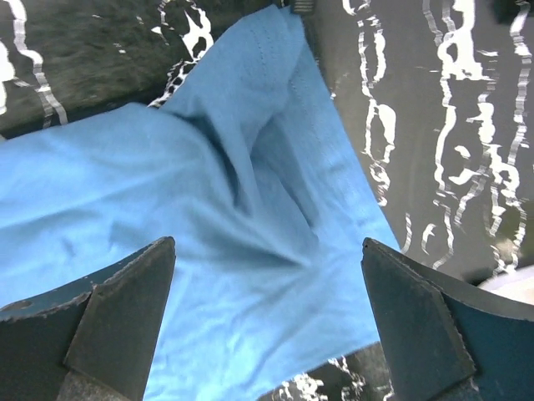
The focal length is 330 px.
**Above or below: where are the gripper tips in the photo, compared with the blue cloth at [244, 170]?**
below

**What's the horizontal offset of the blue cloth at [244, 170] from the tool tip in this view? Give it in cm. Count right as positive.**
-1.3

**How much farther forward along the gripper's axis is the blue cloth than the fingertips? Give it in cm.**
5.8

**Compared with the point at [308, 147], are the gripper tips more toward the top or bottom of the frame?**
bottom

